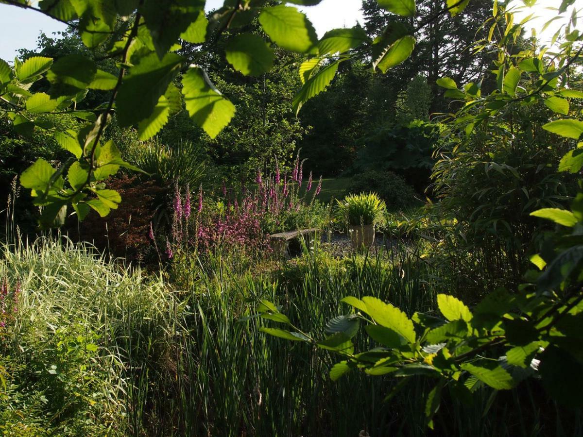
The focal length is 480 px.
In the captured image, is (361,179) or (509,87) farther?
(361,179)

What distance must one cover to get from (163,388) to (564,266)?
2.82 metres

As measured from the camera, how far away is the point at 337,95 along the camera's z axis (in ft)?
85.0

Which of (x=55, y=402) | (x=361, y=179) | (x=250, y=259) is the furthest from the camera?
(x=361, y=179)

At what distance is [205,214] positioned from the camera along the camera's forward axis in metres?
6.77

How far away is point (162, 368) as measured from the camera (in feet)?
10.4

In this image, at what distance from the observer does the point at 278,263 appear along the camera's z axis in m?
4.93

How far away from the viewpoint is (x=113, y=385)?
9.37 feet

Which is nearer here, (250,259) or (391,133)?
(250,259)

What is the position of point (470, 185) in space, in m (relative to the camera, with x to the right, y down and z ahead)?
(1.19, -0.22, 3.19)

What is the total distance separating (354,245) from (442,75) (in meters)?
23.6

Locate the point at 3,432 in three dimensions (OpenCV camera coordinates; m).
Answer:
(-1.25, 0.93, 2.09)

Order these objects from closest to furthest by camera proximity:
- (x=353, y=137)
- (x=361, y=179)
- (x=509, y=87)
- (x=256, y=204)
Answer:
(x=509, y=87)
(x=256, y=204)
(x=361, y=179)
(x=353, y=137)

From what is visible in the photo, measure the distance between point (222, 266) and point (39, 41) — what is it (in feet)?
65.1

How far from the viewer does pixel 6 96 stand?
3.42 ft

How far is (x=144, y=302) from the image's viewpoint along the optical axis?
3713 mm

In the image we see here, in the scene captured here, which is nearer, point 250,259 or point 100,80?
point 100,80

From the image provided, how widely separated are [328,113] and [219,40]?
83.7 feet

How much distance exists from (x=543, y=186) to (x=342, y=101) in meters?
23.4

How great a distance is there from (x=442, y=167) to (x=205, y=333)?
2310 mm

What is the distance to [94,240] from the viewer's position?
5.86 metres

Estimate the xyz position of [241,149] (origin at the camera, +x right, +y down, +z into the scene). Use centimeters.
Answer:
(-135, -185, 1288)

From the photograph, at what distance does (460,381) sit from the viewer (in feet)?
2.03
